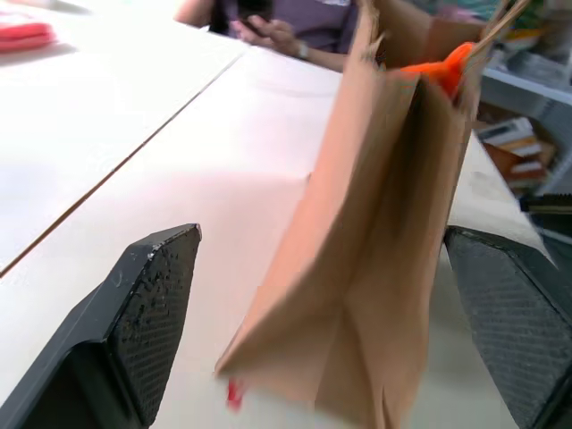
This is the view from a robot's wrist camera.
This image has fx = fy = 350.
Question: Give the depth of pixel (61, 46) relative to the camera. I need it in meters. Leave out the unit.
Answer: 0.405

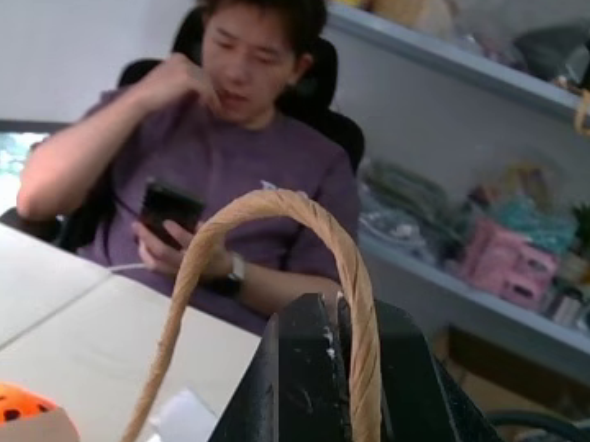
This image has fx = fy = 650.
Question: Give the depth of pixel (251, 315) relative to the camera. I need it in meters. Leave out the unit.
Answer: 0.949

